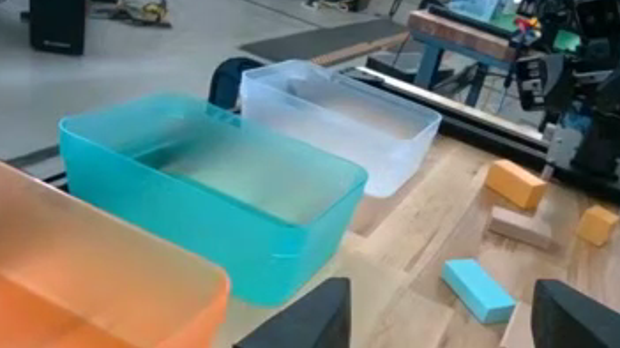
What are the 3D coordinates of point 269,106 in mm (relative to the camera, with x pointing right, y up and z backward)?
(-36, 64, -567)

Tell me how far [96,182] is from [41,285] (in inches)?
2.95

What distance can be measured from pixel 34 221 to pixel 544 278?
383 mm

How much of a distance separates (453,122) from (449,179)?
16.5cm

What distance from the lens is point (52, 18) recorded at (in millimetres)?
3430

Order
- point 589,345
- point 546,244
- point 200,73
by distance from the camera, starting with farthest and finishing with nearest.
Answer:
point 200,73 → point 546,244 → point 589,345

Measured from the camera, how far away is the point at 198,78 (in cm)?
349.3

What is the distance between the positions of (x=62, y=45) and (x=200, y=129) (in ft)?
10.91

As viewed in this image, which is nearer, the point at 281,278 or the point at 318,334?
the point at 318,334

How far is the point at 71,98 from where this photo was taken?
9.513ft

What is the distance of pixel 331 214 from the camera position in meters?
0.37

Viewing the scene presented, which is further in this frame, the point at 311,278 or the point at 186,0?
the point at 186,0

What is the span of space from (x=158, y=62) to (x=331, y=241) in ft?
11.15

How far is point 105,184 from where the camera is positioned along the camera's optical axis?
38.8 cm

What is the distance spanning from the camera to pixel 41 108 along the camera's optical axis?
274.0 centimetres

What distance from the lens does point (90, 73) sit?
324.8cm

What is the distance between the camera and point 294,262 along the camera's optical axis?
352 mm

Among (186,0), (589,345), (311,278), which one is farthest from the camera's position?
(186,0)

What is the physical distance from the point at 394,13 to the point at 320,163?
4.17 metres

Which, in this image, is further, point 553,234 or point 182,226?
point 553,234

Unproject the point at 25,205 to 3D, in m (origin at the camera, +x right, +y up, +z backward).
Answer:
(-0.151, -0.018, -0.333)

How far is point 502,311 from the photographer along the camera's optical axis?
0.40 metres

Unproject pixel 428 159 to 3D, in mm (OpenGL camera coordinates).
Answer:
(139, 17, -661)
